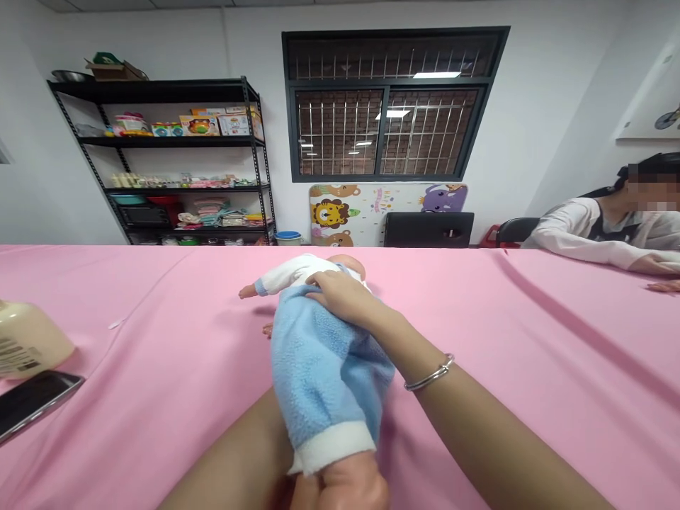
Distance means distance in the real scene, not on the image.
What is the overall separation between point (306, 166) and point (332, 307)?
125.89 inches

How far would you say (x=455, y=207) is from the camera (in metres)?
2.595

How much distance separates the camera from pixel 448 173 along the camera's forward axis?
2496 mm

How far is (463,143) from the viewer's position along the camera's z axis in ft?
7.475

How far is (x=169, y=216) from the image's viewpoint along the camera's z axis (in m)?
2.153

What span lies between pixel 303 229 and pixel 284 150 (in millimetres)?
962

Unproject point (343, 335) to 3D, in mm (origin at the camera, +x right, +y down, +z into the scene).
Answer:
(3, 122, 260)

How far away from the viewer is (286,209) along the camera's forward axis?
229.7 centimetres

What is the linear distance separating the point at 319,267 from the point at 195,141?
7.273 feet

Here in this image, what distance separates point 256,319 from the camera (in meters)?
0.434

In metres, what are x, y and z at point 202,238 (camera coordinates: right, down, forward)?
(-1.495, -0.242, 2.329)

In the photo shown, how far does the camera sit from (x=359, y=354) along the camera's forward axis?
27.1 centimetres

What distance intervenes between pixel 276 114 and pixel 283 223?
1.243 m

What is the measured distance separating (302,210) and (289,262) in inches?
76.94

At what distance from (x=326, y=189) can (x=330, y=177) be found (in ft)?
0.614

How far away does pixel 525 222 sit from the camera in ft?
4.804

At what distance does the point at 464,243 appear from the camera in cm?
271.2

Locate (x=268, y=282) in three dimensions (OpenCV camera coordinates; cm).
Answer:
(-12.8, 6.6, 39.5)
